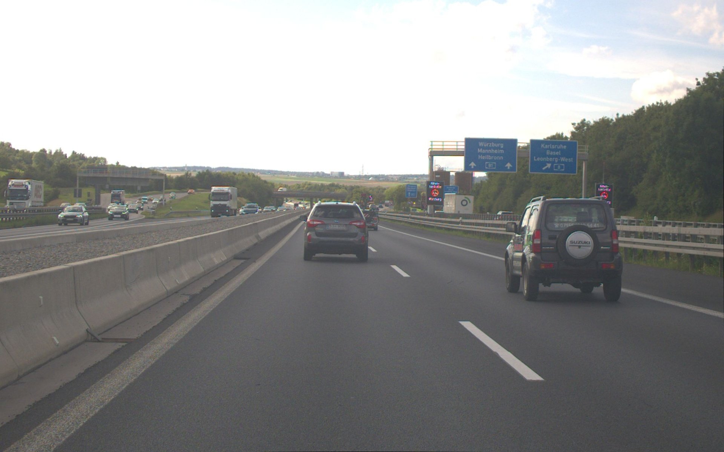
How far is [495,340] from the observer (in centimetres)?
1515

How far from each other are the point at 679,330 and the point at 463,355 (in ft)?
14.4

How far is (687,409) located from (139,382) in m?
4.64

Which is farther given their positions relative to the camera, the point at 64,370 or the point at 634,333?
the point at 634,333

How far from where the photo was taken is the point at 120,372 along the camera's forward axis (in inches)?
471

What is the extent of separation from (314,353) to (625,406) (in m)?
4.39

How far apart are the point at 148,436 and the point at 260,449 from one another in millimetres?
877

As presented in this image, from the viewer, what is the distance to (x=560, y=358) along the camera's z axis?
13.4 m

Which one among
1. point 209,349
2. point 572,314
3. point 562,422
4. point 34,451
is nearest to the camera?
point 34,451

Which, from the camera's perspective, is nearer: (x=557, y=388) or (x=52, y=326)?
(x=557, y=388)

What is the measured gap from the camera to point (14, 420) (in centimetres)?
947

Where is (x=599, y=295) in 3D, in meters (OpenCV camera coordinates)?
(3.73, 1.15, 20.10)

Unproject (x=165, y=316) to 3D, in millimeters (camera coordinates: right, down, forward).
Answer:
(-2781, 1352, 18500)

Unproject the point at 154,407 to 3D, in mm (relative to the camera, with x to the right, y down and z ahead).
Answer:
(-1575, 1427, 9946)

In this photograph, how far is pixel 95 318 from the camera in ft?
49.2

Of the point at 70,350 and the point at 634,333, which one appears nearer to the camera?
the point at 70,350

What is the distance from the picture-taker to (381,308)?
1990 cm

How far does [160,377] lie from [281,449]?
12.2 feet

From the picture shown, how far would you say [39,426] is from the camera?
29.7 feet

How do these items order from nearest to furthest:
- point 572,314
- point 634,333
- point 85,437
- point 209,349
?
1. point 85,437
2. point 209,349
3. point 634,333
4. point 572,314

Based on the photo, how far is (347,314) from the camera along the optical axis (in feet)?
62.0

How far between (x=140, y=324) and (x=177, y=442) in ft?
28.7

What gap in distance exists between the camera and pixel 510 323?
17.6 meters
